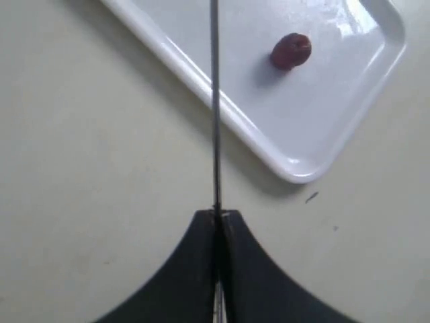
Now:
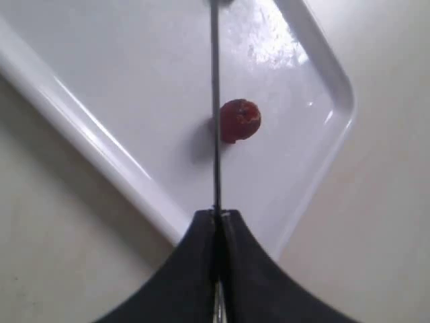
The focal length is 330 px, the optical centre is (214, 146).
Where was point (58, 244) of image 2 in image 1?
[170, 138]
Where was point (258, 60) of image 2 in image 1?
[309, 5]
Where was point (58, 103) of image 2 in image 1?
[163, 44]
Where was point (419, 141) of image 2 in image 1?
out of view
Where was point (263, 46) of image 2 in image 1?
out of view
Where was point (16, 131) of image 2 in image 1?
[140, 64]
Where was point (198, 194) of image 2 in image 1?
[263, 111]
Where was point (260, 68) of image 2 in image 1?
[311, 11]
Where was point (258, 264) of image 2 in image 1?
on the gripper
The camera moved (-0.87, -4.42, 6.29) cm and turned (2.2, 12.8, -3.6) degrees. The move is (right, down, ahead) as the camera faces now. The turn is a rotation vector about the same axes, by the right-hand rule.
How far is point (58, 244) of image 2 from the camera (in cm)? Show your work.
In image 1: (170, 138)
Lens distortion: small
With the camera's turn undone = (170, 138) rotated by (-2.2, -12.8, 3.6) degrees = (92, 145)
Parallax in y = 145 - 244 = -99 px
Pixels from centre = 145 - 146 = -1 px
Depth = (focal length × move down - pixels from centre × move ahead) / parallax = (330 × (-4.42) - (-1) × 6.29) / (-99) = (-1458.6 - (-6.29)) / (-99) = -1452.31 / (-99) = 14.7 cm
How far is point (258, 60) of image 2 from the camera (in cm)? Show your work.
In image 1: (309, 5)
Lens distortion: small
With the camera's turn undone = (309, 5) rotated by (-2.2, -12.8, 3.6) degrees = (240, 29)
Parallax in y = 29 - 60 = -31 px
Pixels from centre = 29 - 146 = -117 px
Depth = (focal length × move down - pixels from centre × move ahead) / parallax = (330 × (-4.42) - (-117) × 6.29) / (-31) = (-1458.6 - (-735.93)) / (-31) = -722.67 / (-31) = 23.3 cm
